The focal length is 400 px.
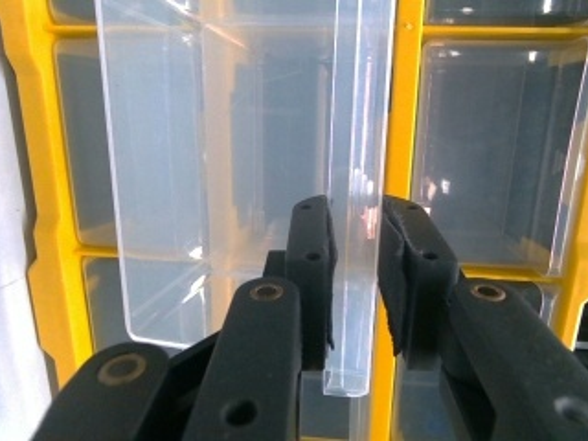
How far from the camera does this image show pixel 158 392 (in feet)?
0.185

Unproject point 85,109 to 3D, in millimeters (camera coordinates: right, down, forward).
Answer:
(-112, -60, 223)

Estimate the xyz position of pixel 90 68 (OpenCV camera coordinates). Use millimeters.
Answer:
(-106, -80, 217)

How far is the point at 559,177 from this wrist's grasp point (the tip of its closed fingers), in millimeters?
147

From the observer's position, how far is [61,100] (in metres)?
0.223

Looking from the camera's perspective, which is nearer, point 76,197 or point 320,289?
point 320,289

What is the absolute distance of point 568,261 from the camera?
0.193 m

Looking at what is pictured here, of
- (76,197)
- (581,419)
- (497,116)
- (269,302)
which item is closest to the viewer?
(581,419)

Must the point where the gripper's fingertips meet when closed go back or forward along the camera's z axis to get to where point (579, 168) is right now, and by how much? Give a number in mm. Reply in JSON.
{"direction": "forward", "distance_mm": 73}

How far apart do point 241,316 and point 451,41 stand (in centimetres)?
18.6

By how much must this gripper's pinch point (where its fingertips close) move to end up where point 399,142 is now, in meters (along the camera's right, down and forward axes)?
(0.036, -0.045, 0.084)

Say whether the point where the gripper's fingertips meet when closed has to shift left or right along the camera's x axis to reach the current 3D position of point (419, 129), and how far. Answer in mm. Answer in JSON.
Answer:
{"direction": "right", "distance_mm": 51}

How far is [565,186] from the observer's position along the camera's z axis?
192mm

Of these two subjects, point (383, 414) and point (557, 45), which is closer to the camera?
point (557, 45)

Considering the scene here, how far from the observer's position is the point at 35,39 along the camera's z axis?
8.21 inches

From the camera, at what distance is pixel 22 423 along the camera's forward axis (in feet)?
0.804

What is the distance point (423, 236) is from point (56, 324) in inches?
9.43

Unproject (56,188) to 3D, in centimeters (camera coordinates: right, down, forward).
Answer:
(-13.0, -1.8, 22.8)

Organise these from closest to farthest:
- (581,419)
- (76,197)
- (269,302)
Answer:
(581,419) → (269,302) → (76,197)

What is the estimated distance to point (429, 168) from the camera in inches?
8.83

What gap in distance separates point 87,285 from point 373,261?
21.1cm

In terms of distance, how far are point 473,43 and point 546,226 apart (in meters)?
0.102

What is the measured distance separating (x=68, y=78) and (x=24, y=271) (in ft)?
0.370

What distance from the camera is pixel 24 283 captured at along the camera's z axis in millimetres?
241

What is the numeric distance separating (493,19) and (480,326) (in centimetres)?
18.1

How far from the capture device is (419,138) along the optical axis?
0.214 meters

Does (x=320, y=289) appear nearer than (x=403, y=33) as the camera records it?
Yes
